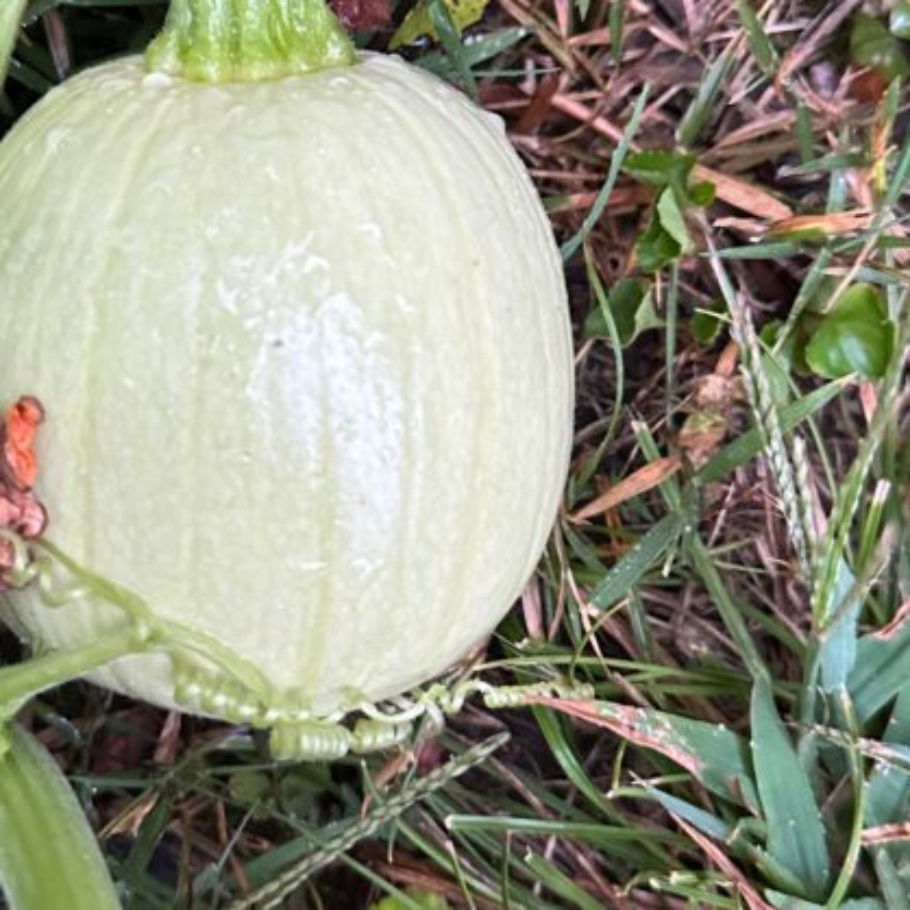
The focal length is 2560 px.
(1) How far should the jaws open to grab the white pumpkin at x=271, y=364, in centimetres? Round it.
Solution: 11 cm
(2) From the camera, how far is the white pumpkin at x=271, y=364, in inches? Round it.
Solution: 16 in
